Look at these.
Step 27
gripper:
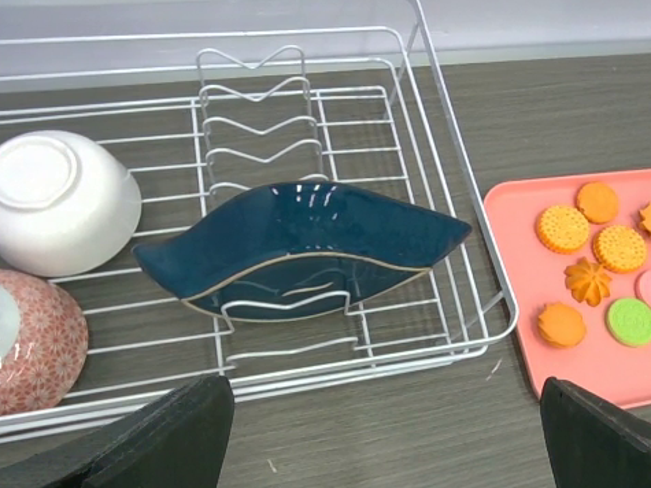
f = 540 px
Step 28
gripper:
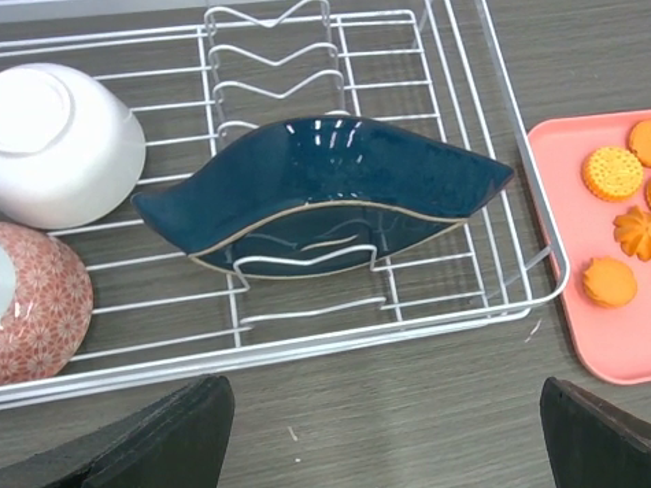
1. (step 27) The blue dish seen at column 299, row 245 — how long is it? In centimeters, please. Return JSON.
{"result_cm": 19.8}
